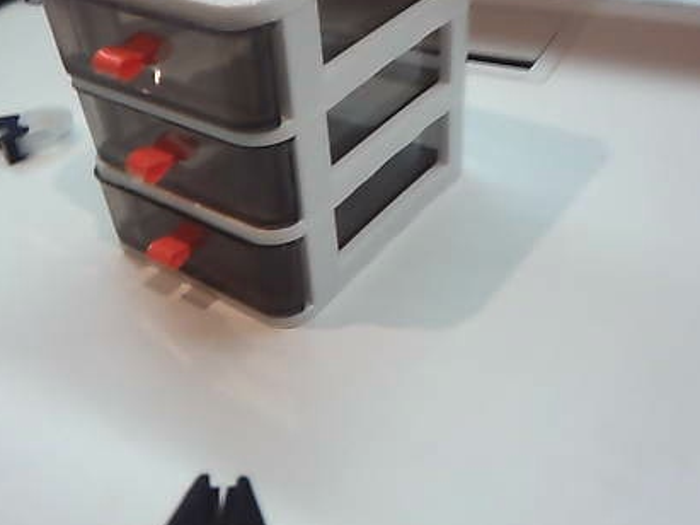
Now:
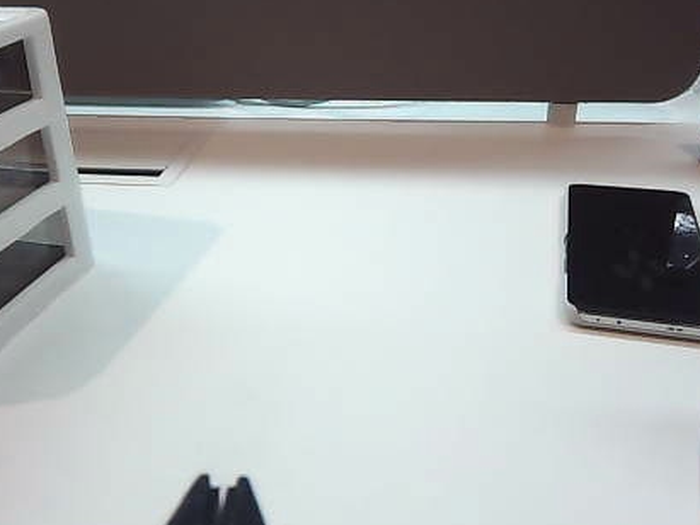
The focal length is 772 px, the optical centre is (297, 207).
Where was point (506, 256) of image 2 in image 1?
out of view
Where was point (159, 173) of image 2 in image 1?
[530, 64]
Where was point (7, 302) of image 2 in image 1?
[383, 209]
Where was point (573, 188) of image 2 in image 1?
out of view
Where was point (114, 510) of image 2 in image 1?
[512, 488]
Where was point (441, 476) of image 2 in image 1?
out of view
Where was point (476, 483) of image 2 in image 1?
out of view
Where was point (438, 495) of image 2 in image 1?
out of view
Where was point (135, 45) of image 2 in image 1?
out of view
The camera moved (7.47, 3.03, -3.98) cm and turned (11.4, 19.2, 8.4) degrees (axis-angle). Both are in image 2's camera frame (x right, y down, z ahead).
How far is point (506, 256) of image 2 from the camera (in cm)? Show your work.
Match in image 1: out of view, so can't triangulate
Depth by eye: about 47.5 cm
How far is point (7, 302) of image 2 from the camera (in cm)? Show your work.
Match in image 1: (383, 209)
Lens distortion: small
Corrected for the turn = (383, 209) rotated by (-11.4, -19.2, -8.4) degrees = (131, 374)
Shift in x = 131 - 7 = 124 px
Pixels from centre = 131 - 297 = -166 px
Depth = (focal length * move right - pixels from centre * move ahead) / shift = (772 * 7.47 - (-166) * (-3.98)) / 124 = (5766.84 - 660.68) / 124 = 5106.16 / 124 = 41.2 cm
